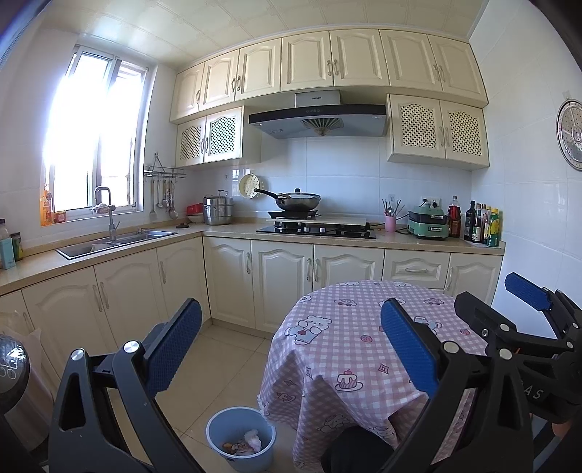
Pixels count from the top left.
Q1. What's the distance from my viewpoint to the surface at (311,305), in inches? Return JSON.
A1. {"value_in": 25.0}

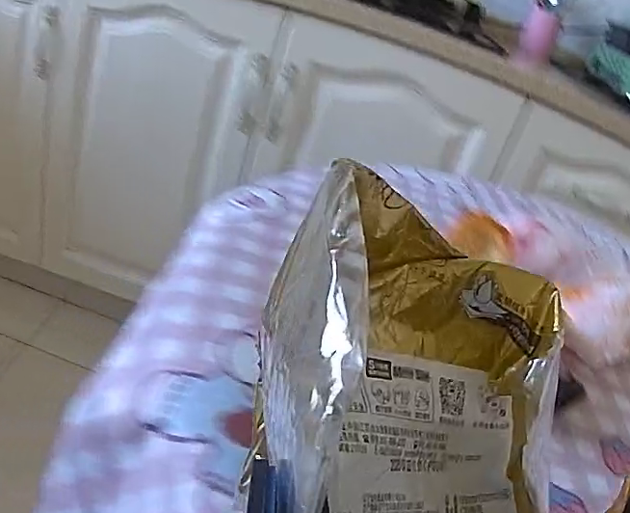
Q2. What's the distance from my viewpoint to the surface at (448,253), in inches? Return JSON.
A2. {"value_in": 6.6}

